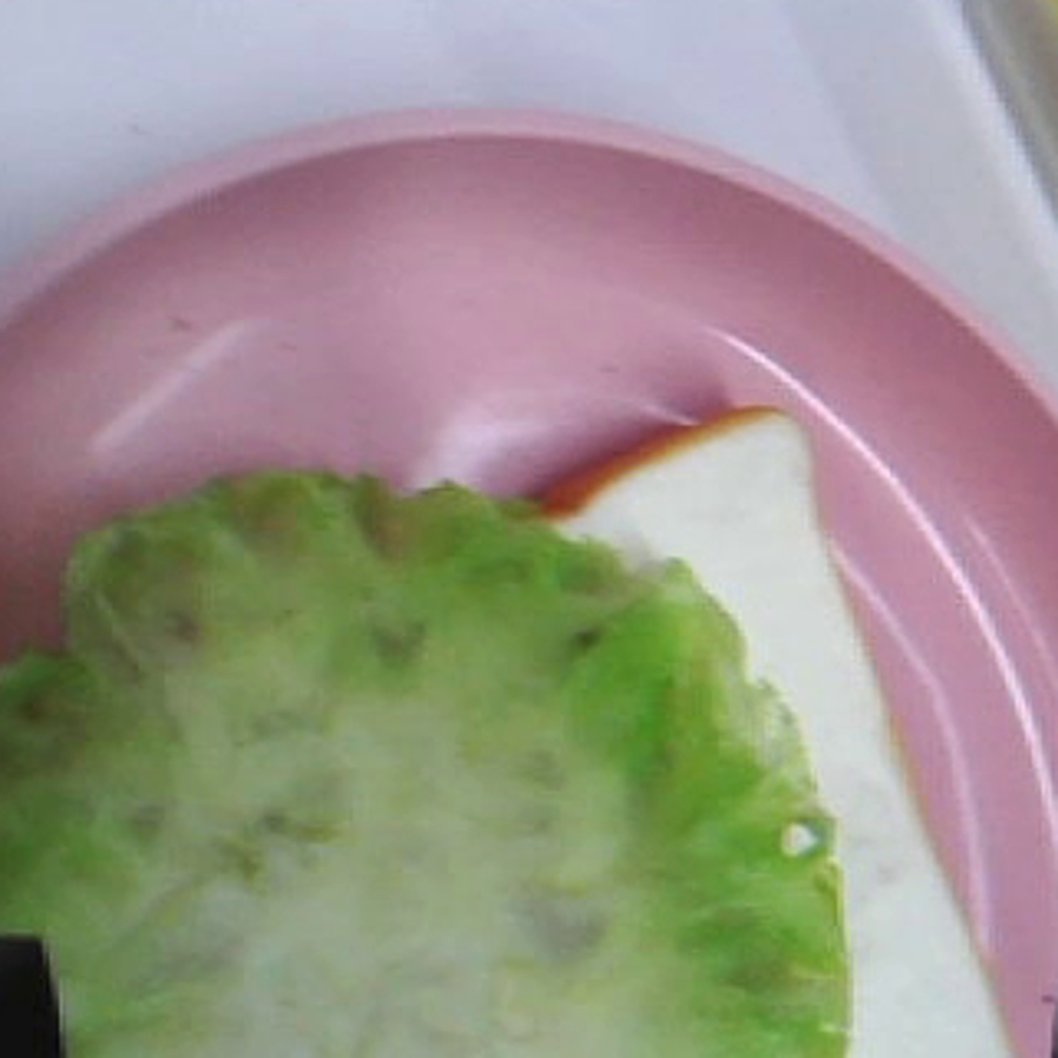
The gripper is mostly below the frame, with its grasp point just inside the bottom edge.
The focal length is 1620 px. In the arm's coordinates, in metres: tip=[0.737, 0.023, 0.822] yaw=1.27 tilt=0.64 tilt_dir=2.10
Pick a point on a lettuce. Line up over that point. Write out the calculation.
Lettuce: at (383, 1020)
Going straight down, the gripper lands at: (278, 952)
Offset right in the picture ≈ 0.012 m
Offset up in the picture ≈ -0.009 m
Picture right, in the arm's axes = (cos(yaw), sin(yaw)) = (cos(1.27), sin(1.27)) = (0.296, 0.955)
Picture up, in the arm's axes = (-sin(yaw), cos(yaw)) = (-0.955, 0.296)
Move = offset right · picture right + offset up · picture up = 0.012 · (0.296, 0.955) + (-0.009) · (-0.955, 0.296) = (0.012, 0.009) m
Goal = tip + move = (0.737, 0.023) + (0.012, 0.009) = (0.749, 0.032) m
Length of the move = √(0.012² + 0.009²) = 0.015 m
Lined up before moving (within 0.02 m)? 0.015 < 0.02, so yes
